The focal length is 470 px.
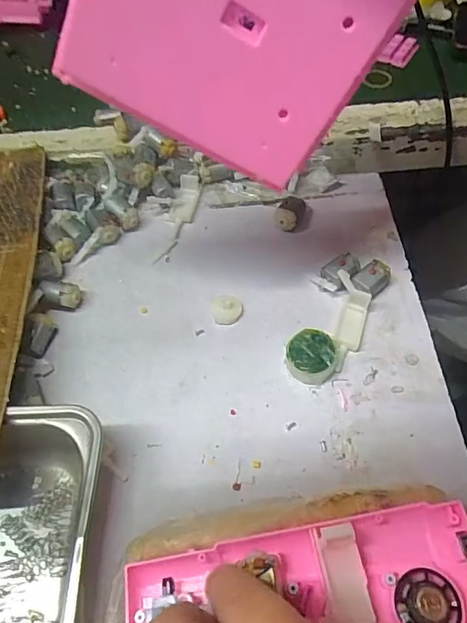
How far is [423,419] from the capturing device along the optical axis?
0.30 m

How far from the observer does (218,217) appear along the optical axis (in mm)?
396

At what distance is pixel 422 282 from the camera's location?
842mm

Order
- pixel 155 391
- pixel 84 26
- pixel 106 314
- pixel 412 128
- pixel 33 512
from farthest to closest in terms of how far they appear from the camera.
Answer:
pixel 412 128 → pixel 106 314 → pixel 155 391 → pixel 33 512 → pixel 84 26

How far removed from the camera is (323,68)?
0.21 meters

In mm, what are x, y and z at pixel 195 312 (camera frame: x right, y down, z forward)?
(-28, 1, 346)

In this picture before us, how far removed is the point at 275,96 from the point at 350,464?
0.21m

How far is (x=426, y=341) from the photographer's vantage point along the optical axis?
32.7 centimetres

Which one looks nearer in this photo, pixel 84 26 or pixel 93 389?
pixel 84 26

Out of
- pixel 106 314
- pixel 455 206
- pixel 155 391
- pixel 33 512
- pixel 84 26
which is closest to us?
pixel 84 26

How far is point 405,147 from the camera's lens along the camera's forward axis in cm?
44.3

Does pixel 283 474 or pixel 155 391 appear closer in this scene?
pixel 283 474

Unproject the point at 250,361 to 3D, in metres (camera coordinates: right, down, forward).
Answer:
(0.011, 0.034, 0.323)

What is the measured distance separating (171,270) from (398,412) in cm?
19.3

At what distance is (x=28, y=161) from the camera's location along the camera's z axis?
38.8cm

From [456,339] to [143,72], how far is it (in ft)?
2.66

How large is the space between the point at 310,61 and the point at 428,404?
213mm

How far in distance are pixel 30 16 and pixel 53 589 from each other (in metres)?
0.59

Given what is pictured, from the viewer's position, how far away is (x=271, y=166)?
0.24 metres

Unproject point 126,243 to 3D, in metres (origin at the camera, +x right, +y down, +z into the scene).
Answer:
(-0.087, -0.055, 0.385)

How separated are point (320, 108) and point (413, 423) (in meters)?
0.19

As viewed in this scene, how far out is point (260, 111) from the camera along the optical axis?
0.723ft

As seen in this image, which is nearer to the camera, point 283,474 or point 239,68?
point 239,68
